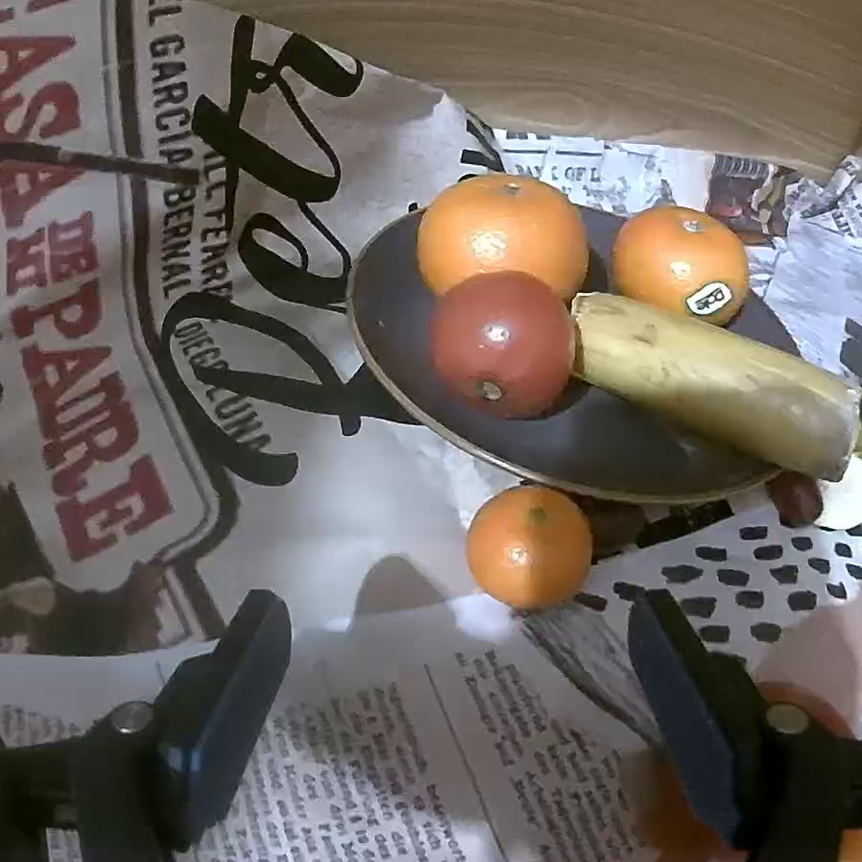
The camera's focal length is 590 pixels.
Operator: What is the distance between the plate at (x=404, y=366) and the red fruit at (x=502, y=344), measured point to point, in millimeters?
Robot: Close to 41 millimeters.
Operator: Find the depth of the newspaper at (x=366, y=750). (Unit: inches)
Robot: Around 5.1 inches.
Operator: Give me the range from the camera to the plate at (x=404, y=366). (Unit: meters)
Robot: I'd estimate 0.196 meters.
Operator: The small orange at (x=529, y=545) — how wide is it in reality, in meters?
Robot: 0.034 meters or so.
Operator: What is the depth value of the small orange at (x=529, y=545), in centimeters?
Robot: The depth is 14.9 centimeters.
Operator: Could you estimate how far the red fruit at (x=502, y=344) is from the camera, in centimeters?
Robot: It's 16.9 centimeters away.
